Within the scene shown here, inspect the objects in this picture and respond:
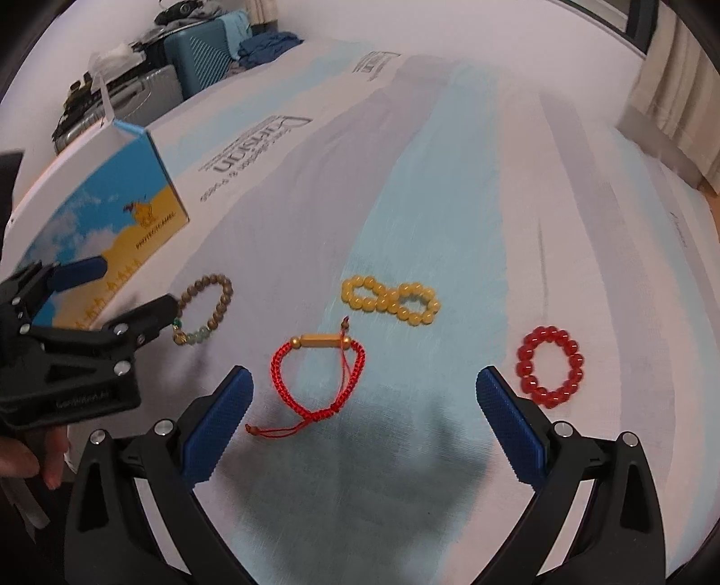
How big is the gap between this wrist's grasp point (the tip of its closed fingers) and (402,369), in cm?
6.6

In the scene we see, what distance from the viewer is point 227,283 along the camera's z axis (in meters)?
0.209

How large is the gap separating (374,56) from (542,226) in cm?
77.4

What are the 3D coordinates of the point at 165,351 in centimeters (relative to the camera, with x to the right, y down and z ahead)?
(-16.4, 4.7, 17.8)

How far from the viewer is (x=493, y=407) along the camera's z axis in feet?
0.310

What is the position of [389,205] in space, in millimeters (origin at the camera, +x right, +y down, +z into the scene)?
(23, -92, 282)

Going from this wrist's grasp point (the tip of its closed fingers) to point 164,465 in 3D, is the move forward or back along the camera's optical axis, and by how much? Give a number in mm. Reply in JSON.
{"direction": "back", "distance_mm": 84}

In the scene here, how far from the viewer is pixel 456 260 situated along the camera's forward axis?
0.245m

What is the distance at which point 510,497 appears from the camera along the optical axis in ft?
0.451

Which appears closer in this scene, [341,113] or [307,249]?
[307,249]

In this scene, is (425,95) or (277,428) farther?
(425,95)

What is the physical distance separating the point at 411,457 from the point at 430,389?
5.0cm

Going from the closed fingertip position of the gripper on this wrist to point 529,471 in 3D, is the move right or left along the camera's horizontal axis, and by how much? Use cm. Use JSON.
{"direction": "right", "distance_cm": 4.7}

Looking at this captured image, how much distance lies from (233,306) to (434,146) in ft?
1.162

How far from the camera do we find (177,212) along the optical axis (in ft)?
0.747

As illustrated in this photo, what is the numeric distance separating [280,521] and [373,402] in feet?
0.355

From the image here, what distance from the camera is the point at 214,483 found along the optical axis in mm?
135

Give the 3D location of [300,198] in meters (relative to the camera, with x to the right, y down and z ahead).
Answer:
(-0.072, -0.102, 0.281)

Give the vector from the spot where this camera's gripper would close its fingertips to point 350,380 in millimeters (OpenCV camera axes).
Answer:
(-12, 22, 49)

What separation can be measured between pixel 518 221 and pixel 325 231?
0.735 ft

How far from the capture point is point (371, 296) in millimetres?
219

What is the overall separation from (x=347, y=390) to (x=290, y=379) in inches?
1.56

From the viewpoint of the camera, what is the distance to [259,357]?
0.185 metres

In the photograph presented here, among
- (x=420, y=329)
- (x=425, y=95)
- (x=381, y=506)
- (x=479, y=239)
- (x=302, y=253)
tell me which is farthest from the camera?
(x=425, y=95)

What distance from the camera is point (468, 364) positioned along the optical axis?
0.191m

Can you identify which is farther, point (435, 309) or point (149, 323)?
point (435, 309)

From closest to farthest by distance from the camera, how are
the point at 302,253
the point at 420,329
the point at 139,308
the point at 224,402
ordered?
the point at 224,402
the point at 139,308
the point at 420,329
the point at 302,253
